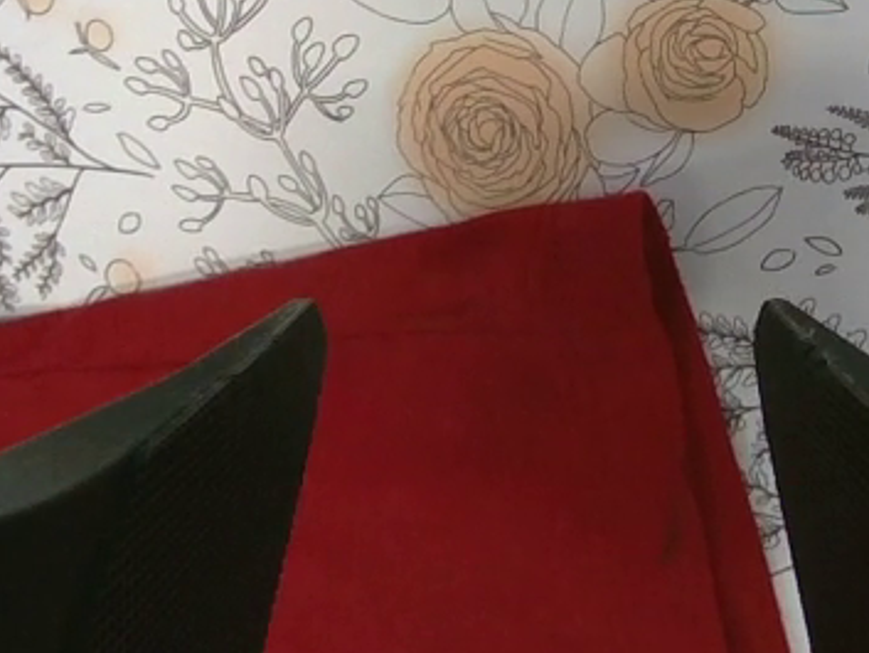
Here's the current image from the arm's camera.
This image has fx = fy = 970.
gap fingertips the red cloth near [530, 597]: 9.0 centimetres.
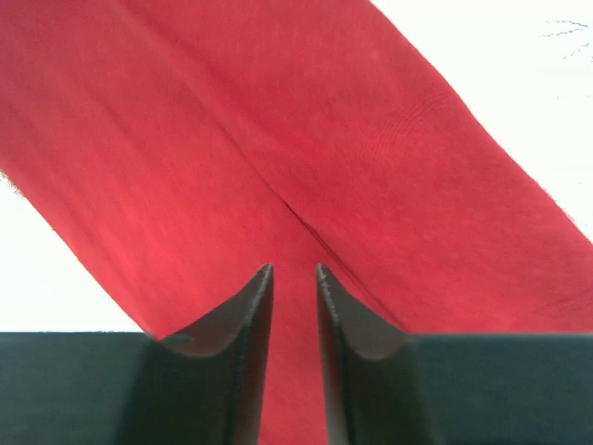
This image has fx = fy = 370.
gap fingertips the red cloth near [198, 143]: 11.5 centimetres.
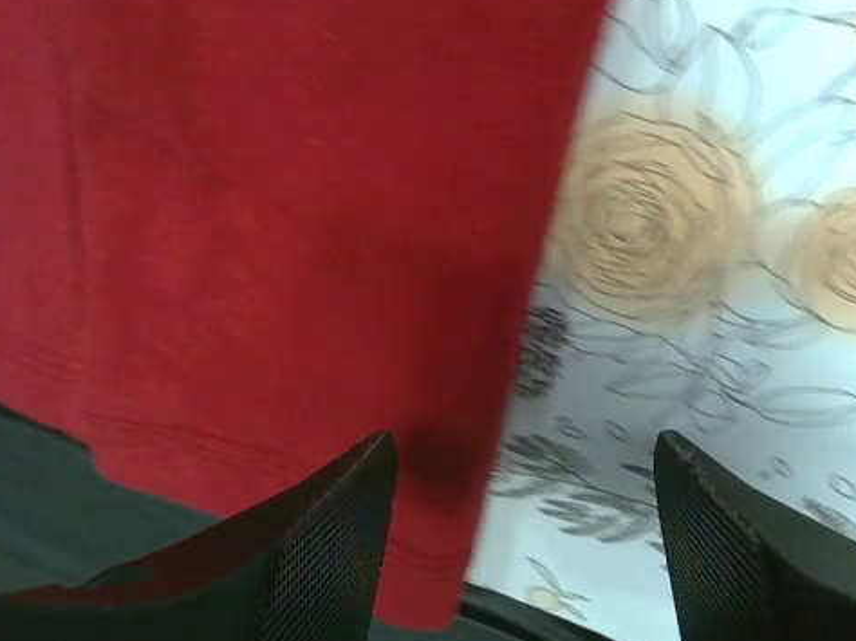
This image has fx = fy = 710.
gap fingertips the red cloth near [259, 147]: 8.1 centimetres.
